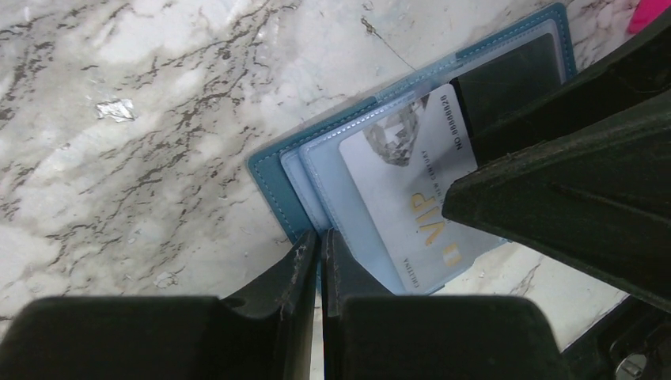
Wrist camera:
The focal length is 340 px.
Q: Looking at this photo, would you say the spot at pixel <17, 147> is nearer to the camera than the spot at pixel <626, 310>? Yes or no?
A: yes
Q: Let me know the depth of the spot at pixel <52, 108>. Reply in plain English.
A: The depth at the spot at pixel <52, 108> is 11.3 cm.
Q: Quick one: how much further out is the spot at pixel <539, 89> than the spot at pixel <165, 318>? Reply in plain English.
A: The distance from the camera to the spot at pixel <539, 89> minus the distance to the spot at pixel <165, 318> comes out to 12.7 cm.
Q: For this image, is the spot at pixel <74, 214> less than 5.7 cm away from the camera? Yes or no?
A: no
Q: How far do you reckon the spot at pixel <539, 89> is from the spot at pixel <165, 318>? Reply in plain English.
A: The Euclidean distance from the spot at pixel <539, 89> to the spot at pixel <165, 318> measures 17.9 cm.
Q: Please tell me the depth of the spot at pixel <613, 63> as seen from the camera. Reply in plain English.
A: Measured from the camera, the spot at pixel <613, 63> is 11.8 cm away.
